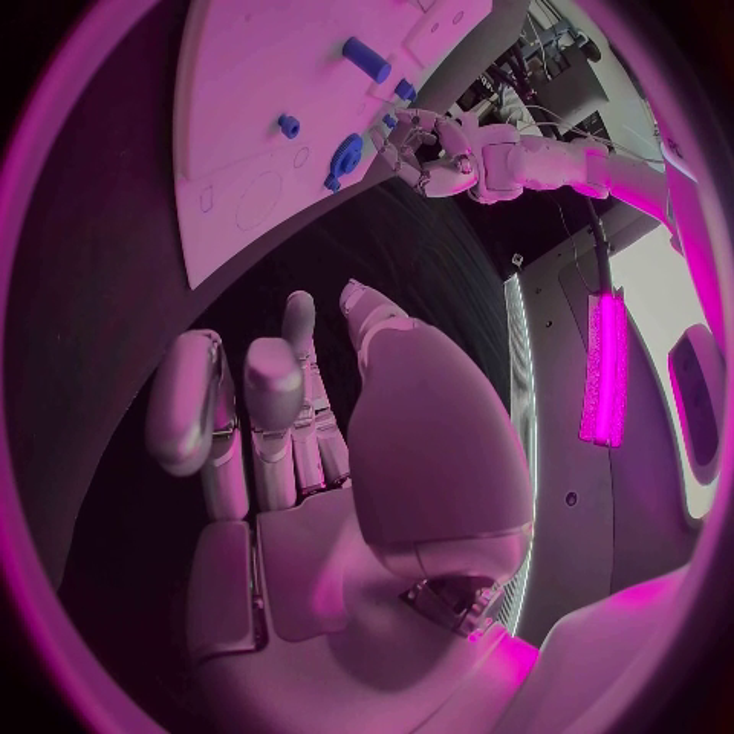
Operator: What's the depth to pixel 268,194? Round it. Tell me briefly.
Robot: 20 cm.
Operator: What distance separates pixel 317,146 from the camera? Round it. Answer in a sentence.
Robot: The depth is 20 cm.
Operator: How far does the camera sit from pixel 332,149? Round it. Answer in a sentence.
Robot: The depth is 23 cm.
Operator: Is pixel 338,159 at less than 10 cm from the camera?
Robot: No
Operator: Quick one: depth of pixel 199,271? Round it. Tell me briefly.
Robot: 18 cm from the camera.
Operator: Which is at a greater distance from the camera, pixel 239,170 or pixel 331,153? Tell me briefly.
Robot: Pixel 331,153, I'd say.
